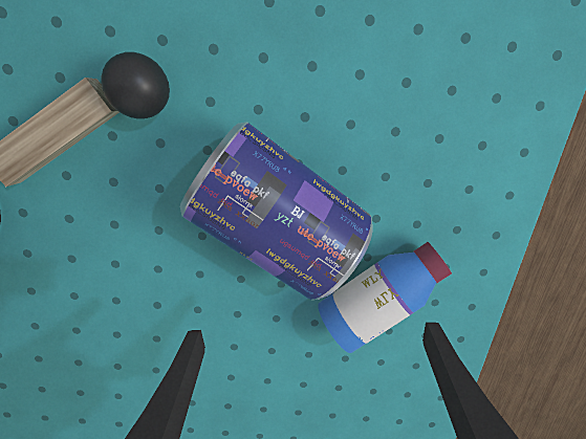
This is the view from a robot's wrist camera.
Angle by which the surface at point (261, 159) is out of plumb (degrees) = 42
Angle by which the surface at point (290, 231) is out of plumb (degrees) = 82
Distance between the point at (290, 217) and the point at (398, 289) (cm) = 10.3
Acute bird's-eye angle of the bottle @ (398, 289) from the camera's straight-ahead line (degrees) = 51
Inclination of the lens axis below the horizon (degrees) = 73
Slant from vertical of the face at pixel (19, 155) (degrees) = 90
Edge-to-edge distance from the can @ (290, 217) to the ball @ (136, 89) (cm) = 4.6
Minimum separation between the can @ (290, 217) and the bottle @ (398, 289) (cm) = 2.0
